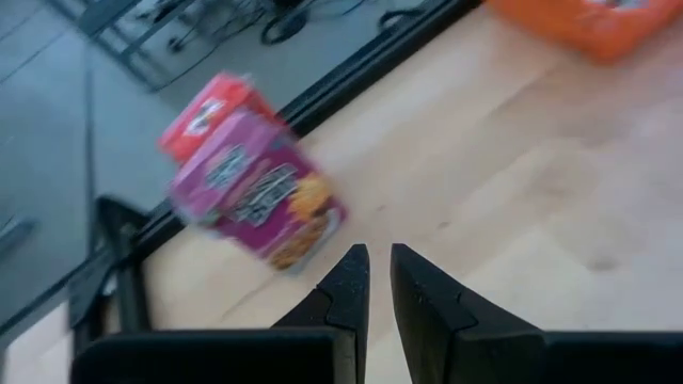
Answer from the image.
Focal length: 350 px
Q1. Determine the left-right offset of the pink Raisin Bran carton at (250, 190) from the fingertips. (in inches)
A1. Left 2.6 inches

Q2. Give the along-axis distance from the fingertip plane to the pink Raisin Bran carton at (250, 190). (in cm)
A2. Approx. 9.9 centimeters

